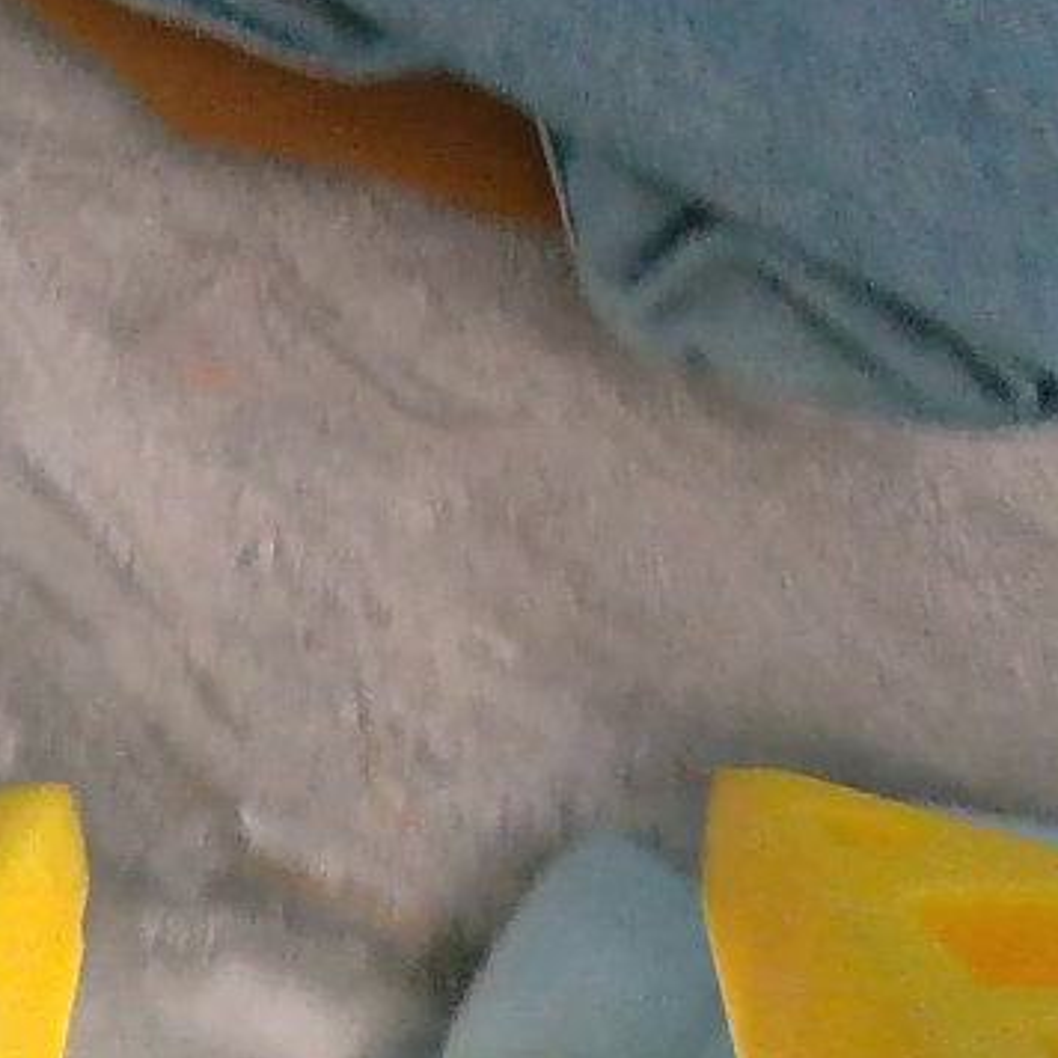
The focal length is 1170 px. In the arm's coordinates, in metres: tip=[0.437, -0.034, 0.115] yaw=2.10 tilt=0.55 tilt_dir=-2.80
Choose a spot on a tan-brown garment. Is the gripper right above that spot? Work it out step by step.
Tan-brown garment: pixel (295, 90)
Spot straight below the gripper: (318, 676)
Gap right in the image ≈ -0.004 m
Gap up in the image ≈ 0.089 m
Image right, in the arm's axes = (cos(yaw), sin(yaw)) = (cos(2.10), sin(2.10)) = (-0.505, 0.863)
Image up, in the arm's axes = (-sin(yaw), cos(yaw)) = (-0.863, -0.505)
Move = gap right × image right + gap up × image up = -0.004 × (-0.505, 0.863) + 0.089 × (-0.863, -0.505) = (-0.075, -0.048) m
Target = tip + move = (0.437, -0.034) + (-0.075, -0.048) = (0.362, -0.082) m
Distance to move = √((-0.075)² + (-0.048)²) = 0.089 m
Lined up (within 0.02 m)? 0.089 ≥ 0.02, so no
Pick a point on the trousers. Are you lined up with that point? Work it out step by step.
Trousers: pixel (586, 997)
Spot straight below the gripper: (318, 676)
Gap right in the image ≈ 0.044 m
Gap up in the image ≈ -0.054 m
Image right, in the arm's axes = (cos(yaw), sin(yaw)) = (cos(2.10), sin(2.10)) = (-0.505, 0.863)
Image up, in the arm's axes = (-sin(yaw), cos(yaw)) = (-0.863, -0.505)
Move = gap right × image right + gap up × image up = 0.044 × (-0.505, 0.863) + (-0.054) × (-0.863, -0.505) = (0.024, 0.065) m
Target = tip + move = (0.437, -0.034) + (0.024, 0.065) = (0.461, 0.031) m
Distance to move = √(0.024² + 0.065²) = 0.069 m
Lined up (within 0.02 m)? 0.069 ≥ 0.02, so no
